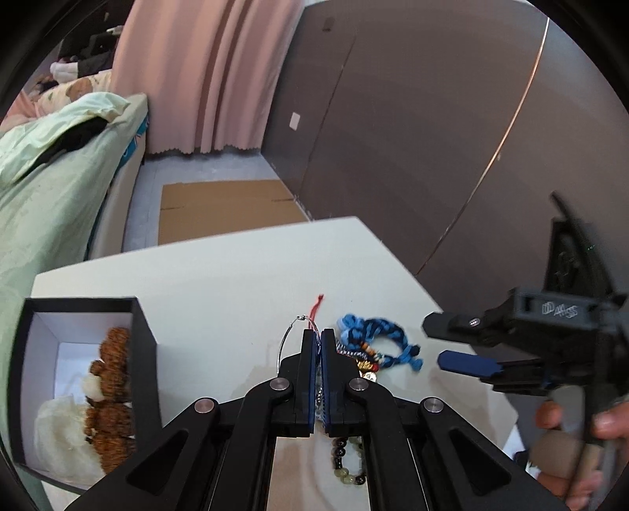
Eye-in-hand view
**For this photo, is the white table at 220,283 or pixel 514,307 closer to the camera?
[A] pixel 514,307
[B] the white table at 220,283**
[A] pixel 514,307

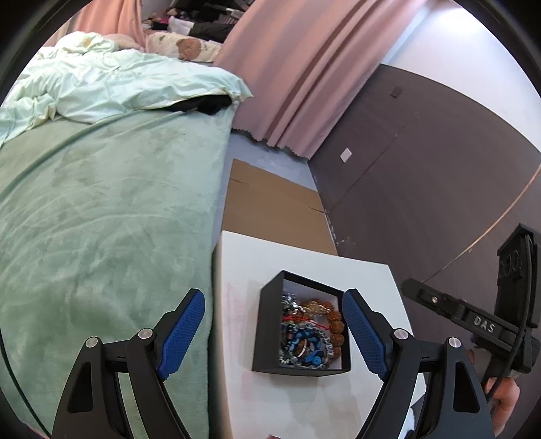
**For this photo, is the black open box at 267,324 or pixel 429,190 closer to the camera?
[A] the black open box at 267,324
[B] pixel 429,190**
[A] the black open box at 267,324

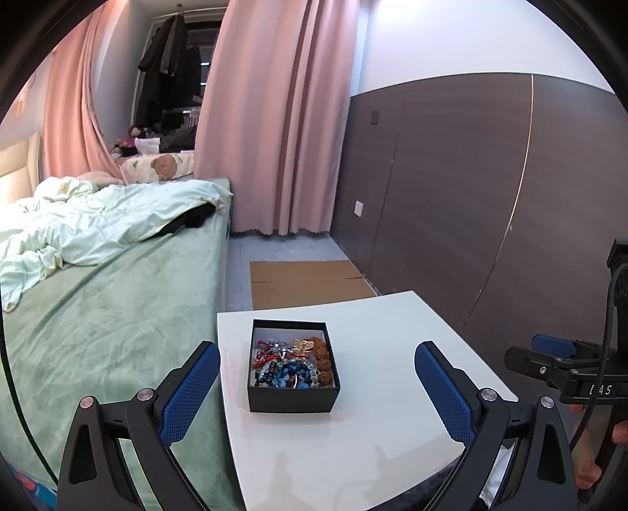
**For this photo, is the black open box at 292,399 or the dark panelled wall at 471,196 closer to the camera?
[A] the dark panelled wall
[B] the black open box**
[B] the black open box

